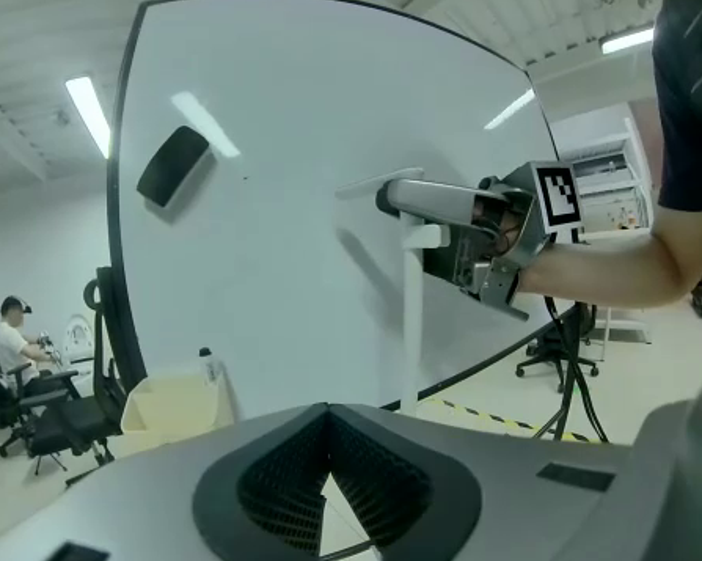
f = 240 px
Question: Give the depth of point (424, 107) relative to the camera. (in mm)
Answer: 415

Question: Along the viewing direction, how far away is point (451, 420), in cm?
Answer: 140.4

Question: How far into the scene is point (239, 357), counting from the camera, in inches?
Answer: 11.9

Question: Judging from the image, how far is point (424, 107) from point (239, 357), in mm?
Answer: 569

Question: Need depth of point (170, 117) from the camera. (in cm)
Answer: 24.9

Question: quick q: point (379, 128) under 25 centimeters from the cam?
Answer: No.

